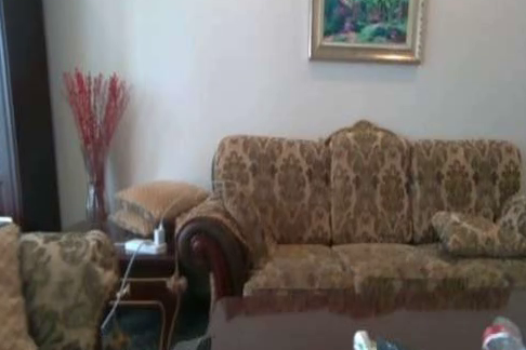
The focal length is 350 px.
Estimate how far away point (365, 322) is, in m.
1.101
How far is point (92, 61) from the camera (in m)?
2.428
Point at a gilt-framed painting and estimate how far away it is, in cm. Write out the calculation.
Pixel: (367, 9)
Edges: (310, 11), (424, 15)
Apparent size = sqrt((424 - 310)**2 + (15 - 11)**2) = 114 px
Real size ~ 80.7 cm
Distance from the camera = focal length * real size / apparent size = 350 * 80.7 / 114 = 247.8 cm
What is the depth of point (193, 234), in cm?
167.6
